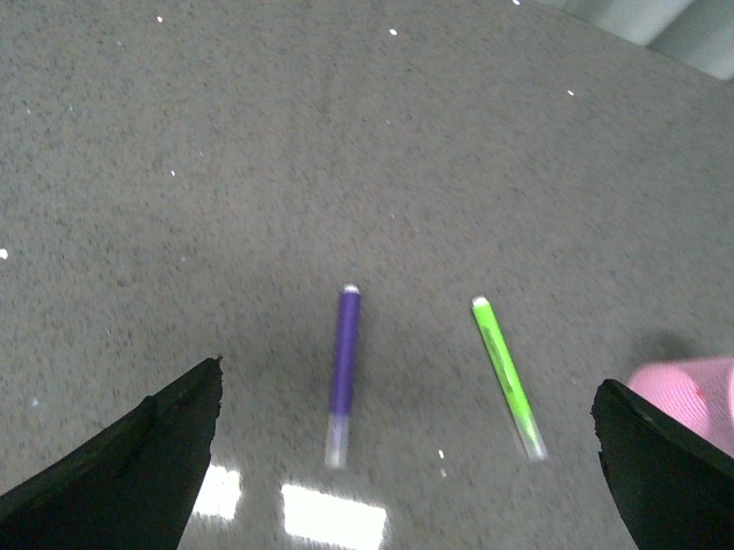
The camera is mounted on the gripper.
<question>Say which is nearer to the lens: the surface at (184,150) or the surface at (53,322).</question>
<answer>The surface at (53,322).</answer>
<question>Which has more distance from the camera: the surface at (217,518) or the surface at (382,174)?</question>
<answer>The surface at (382,174).</answer>
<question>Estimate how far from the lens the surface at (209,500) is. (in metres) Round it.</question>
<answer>0.30 metres.</answer>
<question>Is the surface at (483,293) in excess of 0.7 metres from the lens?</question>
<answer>No.</answer>
